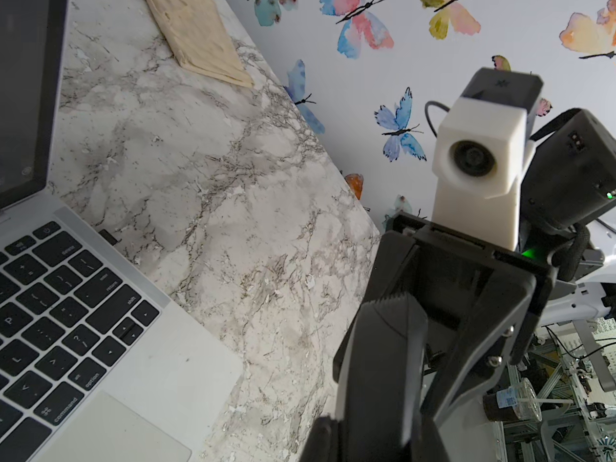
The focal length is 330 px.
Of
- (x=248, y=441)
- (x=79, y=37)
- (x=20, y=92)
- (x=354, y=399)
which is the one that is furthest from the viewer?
(x=79, y=37)

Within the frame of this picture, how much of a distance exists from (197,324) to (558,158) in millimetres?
324

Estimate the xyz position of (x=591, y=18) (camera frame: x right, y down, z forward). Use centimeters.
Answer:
(48.4, -34.3, 49.8)

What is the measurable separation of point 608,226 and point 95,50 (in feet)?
1.86

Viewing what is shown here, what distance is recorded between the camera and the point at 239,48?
620 mm

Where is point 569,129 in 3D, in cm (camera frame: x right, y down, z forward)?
(15.6, -5.7, 17.3)

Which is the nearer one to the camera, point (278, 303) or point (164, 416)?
point (164, 416)

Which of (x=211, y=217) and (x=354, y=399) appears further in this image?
(x=211, y=217)

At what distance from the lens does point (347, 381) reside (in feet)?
0.29

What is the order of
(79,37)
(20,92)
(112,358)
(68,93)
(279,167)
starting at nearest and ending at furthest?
(20,92), (112,358), (68,93), (79,37), (279,167)

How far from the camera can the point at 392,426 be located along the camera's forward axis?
76 mm

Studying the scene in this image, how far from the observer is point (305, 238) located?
538 mm

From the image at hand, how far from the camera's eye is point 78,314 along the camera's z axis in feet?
0.92

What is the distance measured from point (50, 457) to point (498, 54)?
75.6cm

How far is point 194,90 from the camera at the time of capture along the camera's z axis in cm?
49.1

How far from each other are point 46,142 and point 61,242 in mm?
72

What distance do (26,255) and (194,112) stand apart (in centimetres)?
25.9

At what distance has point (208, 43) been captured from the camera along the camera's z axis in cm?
54.3

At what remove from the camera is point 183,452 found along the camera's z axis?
11.14 inches

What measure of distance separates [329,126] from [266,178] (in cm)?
29.5

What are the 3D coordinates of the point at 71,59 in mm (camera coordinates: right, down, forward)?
(-222, -154, 376)

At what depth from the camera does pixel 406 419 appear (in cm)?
7.7

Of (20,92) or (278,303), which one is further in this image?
(278,303)
